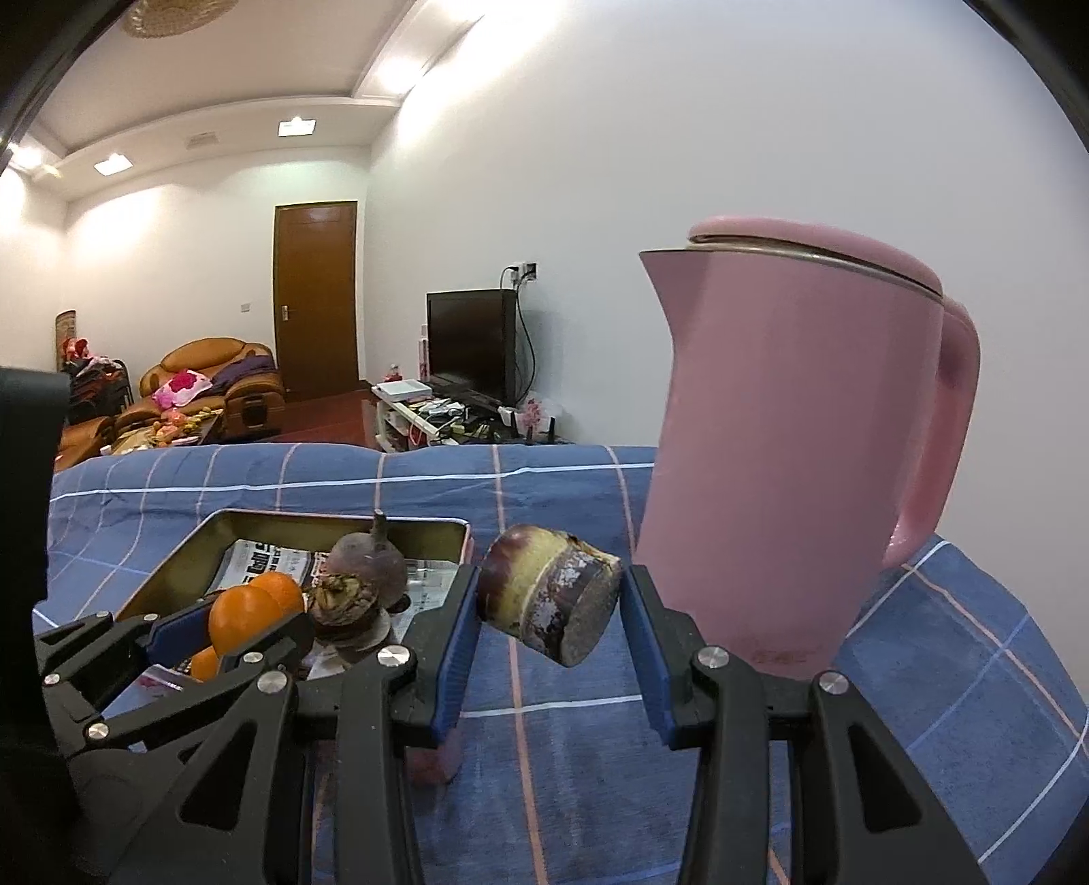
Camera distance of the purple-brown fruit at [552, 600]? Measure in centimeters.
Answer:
9.8 cm
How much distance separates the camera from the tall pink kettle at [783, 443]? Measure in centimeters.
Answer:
13.0 cm
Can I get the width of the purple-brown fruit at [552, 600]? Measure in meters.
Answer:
0.037 m
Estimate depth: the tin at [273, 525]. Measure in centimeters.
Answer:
25.0 cm
